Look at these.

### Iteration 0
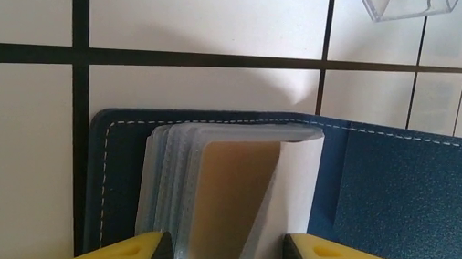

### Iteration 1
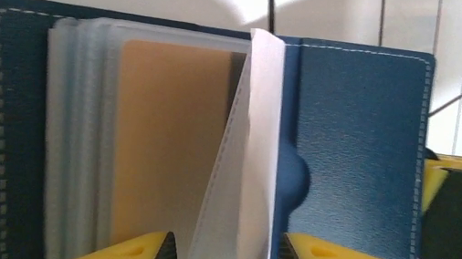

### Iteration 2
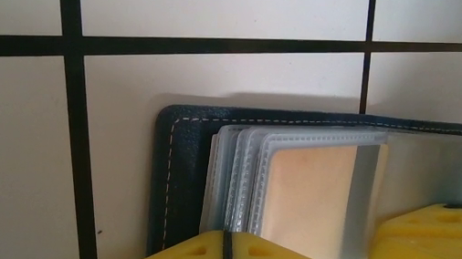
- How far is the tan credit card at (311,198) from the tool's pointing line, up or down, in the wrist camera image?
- 0.3 cm up.
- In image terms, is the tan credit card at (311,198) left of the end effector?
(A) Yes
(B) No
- B
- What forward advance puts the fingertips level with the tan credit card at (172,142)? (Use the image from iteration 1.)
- 2.2 cm.
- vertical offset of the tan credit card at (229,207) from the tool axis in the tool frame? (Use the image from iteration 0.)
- 1.4 cm up.
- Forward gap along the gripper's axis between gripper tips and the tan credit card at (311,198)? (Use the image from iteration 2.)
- 1.7 cm.
